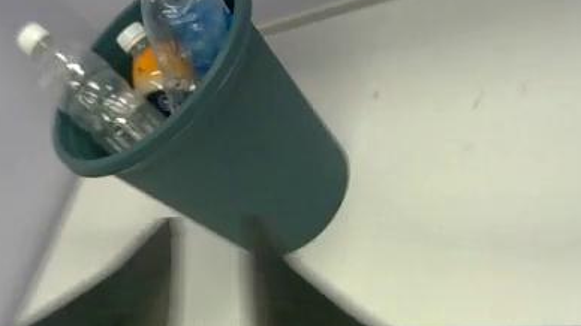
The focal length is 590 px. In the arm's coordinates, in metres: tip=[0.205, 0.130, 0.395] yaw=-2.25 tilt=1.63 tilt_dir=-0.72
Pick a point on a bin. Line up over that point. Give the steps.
Bin: pixel (244, 151)
Spot straight below the gripper: below the image
Gap right in the image ~ -0.133 m
Gap up in the image ~ 0.264 m
Image right, in the arm's axes = (cos(yaw), sin(yaw)) = (cos(-2.25), sin(-2.25)) = (-0.628, -0.778)
Image up, in the arm's axes = (-sin(yaw), cos(yaw)) = (0.778, -0.628)
Move = gap right * image right + gap up * image up = -0.133 * (-0.628, -0.778) + 0.264 * (0.778, -0.628) = (0.289, -0.062) m
Goal = tip + move = (0.205, 0.130) + (0.289, -0.062) = (0.494, 0.068) m
Distance to move = sqrt(0.289**2 + (-0.062)**2) = 0.296 m
Lined up to begin with (within 0.02 m)? 0.296 >= 0.02, so no
